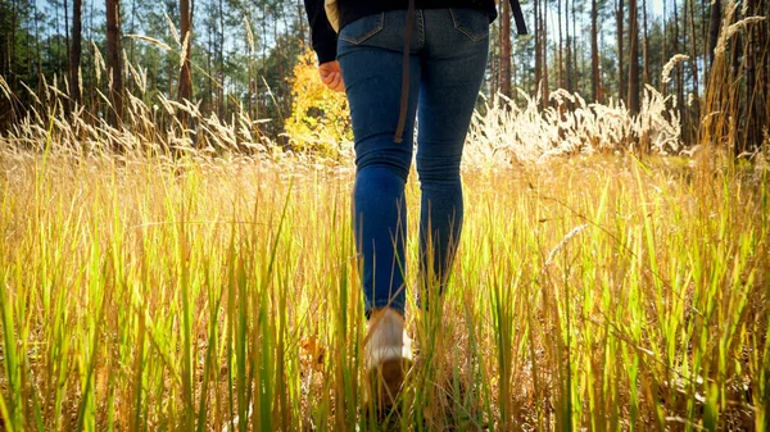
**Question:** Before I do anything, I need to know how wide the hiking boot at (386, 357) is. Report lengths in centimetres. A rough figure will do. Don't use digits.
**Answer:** Eleven centimetres.

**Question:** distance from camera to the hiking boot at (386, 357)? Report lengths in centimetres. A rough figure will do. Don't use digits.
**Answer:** One hundred thirty-eight centimetres.

